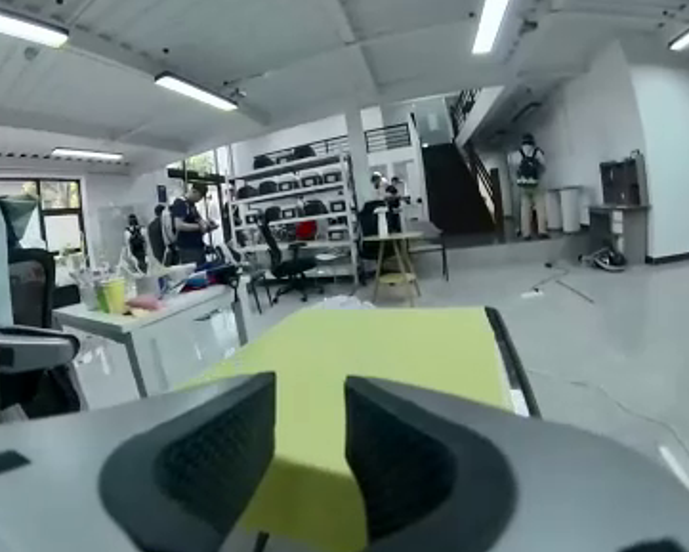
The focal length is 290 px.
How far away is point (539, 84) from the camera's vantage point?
372.0 centimetres

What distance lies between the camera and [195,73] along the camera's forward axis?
8.129 ft

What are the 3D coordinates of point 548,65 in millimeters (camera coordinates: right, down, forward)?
(3014, -2849, 3060)

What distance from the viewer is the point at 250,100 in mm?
3496

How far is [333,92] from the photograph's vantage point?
3.725m

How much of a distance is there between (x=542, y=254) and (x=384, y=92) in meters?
3.243

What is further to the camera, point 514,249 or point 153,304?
point 514,249

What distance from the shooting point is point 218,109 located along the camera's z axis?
350.6 centimetres

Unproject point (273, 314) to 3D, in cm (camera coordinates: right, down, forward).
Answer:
(-75.3, 42.0, 303.4)

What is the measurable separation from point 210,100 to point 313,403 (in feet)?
10.978

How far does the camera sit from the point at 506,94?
12.438 feet

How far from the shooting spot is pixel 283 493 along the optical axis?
0.357m

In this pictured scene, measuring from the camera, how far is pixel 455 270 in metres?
4.001

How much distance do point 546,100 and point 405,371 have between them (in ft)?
19.621

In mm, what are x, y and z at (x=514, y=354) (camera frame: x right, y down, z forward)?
(347, 164, 553)

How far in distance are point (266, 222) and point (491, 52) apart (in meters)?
3.654

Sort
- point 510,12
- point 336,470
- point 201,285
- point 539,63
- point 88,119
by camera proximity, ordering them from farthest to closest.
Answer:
point 539,63 > point 88,119 > point 510,12 > point 201,285 > point 336,470

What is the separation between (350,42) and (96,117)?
134.86 inches

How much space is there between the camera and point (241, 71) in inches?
105.52

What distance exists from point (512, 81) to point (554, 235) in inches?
91.82

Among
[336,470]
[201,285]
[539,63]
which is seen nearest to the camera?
[336,470]

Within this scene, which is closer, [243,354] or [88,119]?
[243,354]

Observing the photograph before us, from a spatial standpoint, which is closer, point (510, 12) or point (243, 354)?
point (243, 354)
